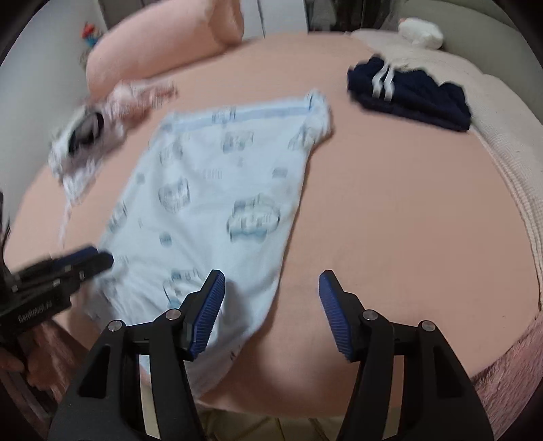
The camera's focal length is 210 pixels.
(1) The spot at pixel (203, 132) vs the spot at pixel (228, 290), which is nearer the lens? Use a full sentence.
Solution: Comparing how far the spot at pixel (203, 132) and the spot at pixel (228, 290) are from the camera, the nearer is the spot at pixel (228, 290).
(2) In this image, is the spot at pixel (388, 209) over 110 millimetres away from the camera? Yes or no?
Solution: Yes
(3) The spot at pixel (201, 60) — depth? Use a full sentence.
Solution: The picture puts the spot at pixel (201, 60) at a depth of 644 millimetres.
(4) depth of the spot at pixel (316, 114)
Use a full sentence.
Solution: The camera is separated from the spot at pixel (316, 114) by 239 millimetres.
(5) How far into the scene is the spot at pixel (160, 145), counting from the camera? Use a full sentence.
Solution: From the lens, the spot at pixel (160, 145) is about 268 millimetres away.
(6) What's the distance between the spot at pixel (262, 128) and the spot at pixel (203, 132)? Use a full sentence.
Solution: The estimated distance from the spot at pixel (203, 132) to the spot at pixel (262, 128) is 87 millimetres.
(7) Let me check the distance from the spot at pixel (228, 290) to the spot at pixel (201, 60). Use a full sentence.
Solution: The estimated distance from the spot at pixel (201, 60) to the spot at pixel (228, 290) is 928 millimetres.
